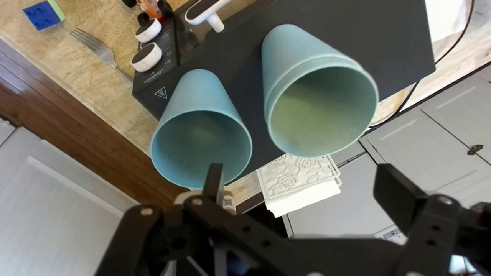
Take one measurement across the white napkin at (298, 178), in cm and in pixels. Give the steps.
True size ~ 16.1 cm
Endpoints: (262, 193), (335, 165)
Size in pixels = sqrt((335 - 262)**2 + (193 - 165)**2) = 78 px
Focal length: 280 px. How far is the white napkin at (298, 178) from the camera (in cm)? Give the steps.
Distance from the camera = focal length * true size / size in pixels = 280 * 16.1 / 78 = 57.8 cm
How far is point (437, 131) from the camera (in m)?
1.578
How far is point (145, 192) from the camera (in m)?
1.956
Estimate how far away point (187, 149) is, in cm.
30.3
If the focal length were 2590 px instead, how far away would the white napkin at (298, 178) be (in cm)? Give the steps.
Distance from the camera = focal length * true size / size in pixels = 2590 * 16.1 / 78 = 534.6 cm
